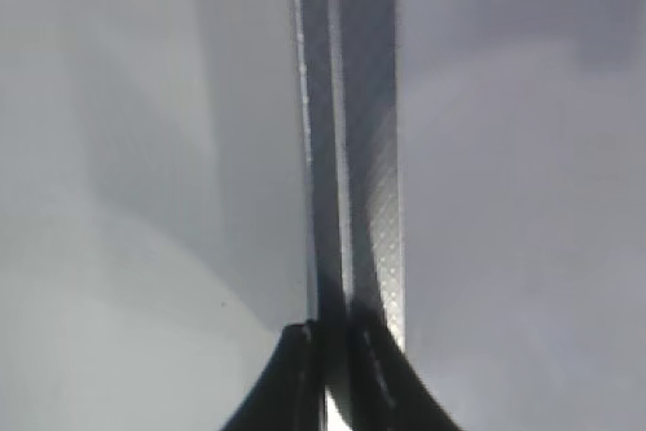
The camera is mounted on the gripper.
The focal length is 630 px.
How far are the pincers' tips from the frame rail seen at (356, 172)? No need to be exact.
4cm
